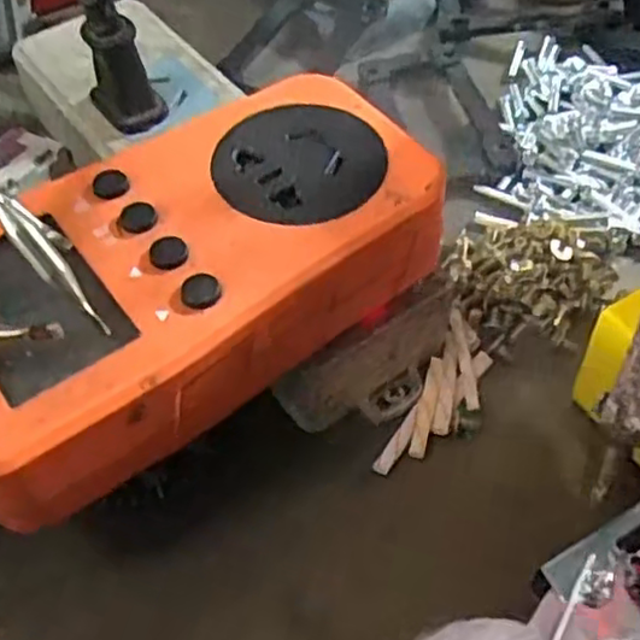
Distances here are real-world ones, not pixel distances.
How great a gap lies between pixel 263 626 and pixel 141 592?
3.1cm

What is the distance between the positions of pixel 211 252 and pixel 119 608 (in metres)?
0.090

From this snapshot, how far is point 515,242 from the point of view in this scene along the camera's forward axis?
0.255 m

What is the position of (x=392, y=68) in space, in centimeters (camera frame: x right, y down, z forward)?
(2.9, -10.1, 31.4)

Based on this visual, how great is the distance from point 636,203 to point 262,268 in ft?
0.520

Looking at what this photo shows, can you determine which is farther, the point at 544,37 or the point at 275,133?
the point at 544,37

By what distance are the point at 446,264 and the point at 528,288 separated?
27 millimetres

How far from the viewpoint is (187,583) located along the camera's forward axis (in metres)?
0.192

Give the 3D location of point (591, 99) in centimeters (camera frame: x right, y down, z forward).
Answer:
(10.5, -8.5, 30.1)

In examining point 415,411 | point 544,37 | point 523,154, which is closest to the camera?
point 415,411

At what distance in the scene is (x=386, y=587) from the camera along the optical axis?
191mm

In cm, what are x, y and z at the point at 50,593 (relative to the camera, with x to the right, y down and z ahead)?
(-6.6, 6.7, 19.2)

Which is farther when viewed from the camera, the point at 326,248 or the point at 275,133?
the point at 275,133

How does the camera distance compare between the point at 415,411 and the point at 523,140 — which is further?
the point at 523,140

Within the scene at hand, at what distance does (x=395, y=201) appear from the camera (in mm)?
180

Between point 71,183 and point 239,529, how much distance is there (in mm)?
95

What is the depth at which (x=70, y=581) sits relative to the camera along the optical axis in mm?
193

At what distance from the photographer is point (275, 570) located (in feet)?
0.637

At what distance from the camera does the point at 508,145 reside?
11.15 inches

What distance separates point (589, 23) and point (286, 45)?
5.01 inches

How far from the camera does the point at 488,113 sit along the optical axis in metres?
0.300

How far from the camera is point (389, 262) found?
18.7cm

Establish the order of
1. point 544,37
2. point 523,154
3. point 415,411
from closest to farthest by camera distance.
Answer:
point 415,411 → point 523,154 → point 544,37
